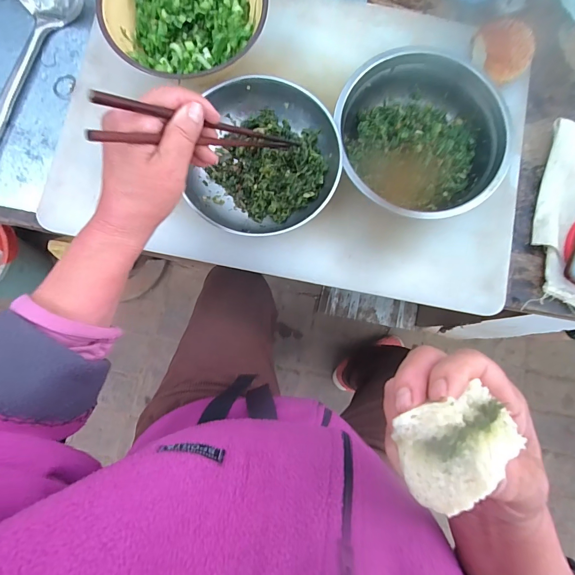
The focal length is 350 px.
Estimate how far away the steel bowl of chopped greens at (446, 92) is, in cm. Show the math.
Edges: (334, 119), (510, 119)
True span ≈ 22.2 cm
Apparent span = 510 - 334 = 176 px
Depth = focal length * true span / apparent span = 350 * 22.2 / 176 = 44.1 cm
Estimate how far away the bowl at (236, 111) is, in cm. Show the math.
Edges: (262, 75), (262, 237)
True span ≈ 19.7 cm
Apparent span = 237 - 75 = 162 px
Depth = focal length * true span / apparent span = 350 * 19.7 / 162 = 42.6 cm
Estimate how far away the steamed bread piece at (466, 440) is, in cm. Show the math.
Edges: (404, 479), (516, 423)
True span ≈ 5.7 cm
Apparent span = sqrt((516 - 404)^2 + (479 - 423)^2) = 125 px
Depth = focal length * true span / apparent span = 350 * 5.7 / 125 = 16.0 cm
